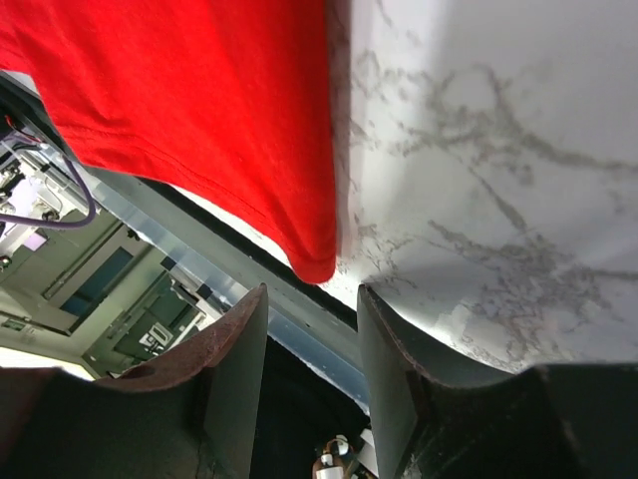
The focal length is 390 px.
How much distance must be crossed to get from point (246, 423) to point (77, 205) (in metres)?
1.396

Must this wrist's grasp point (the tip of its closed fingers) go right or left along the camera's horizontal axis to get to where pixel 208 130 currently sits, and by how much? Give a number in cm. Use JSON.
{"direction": "left", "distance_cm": 2.6}

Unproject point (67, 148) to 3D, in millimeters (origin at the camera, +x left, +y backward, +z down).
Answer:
(235, -363, -87)

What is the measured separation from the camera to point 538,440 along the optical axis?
35mm

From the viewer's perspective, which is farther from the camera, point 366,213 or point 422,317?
point 422,317

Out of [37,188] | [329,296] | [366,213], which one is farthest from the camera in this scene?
[37,188]

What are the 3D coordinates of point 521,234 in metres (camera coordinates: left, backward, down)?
(-0.034, -0.064, -0.001)

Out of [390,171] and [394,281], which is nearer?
[390,171]

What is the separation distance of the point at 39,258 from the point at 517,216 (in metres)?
5.024

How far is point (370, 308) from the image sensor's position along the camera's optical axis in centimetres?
12.0

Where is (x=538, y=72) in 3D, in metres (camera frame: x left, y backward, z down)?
(-0.024, -0.041, -0.018)

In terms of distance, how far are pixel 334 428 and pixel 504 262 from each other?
3.064 ft

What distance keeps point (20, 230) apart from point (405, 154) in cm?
145.7

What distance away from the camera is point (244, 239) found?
0.761 feet

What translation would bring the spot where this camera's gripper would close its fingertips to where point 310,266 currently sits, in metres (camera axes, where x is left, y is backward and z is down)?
(0.000, 0.023, -0.012)

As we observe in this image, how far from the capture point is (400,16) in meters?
0.047

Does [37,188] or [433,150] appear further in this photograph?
[37,188]

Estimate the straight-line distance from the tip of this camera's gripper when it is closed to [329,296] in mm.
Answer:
63

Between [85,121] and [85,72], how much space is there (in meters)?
0.020

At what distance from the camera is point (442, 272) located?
9.5cm

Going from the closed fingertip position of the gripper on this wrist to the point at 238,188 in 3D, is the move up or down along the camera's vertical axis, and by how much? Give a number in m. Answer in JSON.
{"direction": "up", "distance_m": 0.037}

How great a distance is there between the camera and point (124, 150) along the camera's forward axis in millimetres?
150

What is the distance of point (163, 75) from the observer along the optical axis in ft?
0.314

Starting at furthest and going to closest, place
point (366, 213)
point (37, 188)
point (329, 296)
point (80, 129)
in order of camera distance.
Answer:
point (37, 188) → point (329, 296) → point (80, 129) → point (366, 213)

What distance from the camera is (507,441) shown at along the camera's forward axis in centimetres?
4.1

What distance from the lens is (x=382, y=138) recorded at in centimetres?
6.8

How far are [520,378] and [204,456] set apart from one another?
0.183 feet
